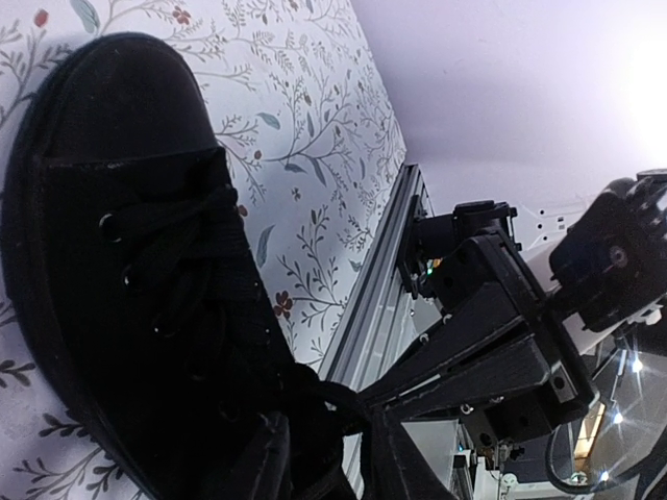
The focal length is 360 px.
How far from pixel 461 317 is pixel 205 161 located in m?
0.110

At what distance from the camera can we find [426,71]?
56.0 cm

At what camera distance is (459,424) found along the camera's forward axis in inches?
27.19

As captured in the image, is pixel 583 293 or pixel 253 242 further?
pixel 253 242

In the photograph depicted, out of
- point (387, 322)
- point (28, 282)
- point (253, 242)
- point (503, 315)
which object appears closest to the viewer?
point (28, 282)

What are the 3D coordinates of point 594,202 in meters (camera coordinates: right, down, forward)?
(0.078, -0.013, 0.085)

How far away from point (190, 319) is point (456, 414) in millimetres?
126

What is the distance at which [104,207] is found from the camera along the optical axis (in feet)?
0.271

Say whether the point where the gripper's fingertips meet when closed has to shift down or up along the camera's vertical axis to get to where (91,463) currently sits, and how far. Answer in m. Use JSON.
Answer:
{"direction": "down", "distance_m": 0.025}

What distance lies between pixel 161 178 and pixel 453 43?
1.948 ft

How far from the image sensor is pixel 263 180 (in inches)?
8.51

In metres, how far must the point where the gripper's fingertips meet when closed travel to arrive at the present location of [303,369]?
0.034

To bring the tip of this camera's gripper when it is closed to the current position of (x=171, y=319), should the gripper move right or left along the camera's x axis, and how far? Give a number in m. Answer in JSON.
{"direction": "left", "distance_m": 0.046}

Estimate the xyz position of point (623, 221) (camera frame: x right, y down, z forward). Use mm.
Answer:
(82, -7, 76)

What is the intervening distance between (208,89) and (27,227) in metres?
0.140

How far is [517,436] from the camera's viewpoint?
141 mm

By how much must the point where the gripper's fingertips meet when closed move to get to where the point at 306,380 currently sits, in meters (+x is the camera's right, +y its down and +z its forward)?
(-0.009, -0.004, 0.025)

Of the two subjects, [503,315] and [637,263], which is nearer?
[637,263]

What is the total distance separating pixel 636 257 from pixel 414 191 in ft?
1.719

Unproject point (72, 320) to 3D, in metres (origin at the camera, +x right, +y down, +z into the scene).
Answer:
(-0.069, 0.020, 0.076)

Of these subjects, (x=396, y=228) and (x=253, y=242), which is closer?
(x=253, y=242)

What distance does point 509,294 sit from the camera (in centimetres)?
13.5

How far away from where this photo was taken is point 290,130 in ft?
0.840

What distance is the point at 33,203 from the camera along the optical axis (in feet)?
0.229

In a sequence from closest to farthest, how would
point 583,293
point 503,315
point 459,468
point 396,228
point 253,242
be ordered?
point 583,293 → point 503,315 → point 253,242 → point 396,228 → point 459,468

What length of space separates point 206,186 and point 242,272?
0.030m

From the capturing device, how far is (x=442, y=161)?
0.668 meters
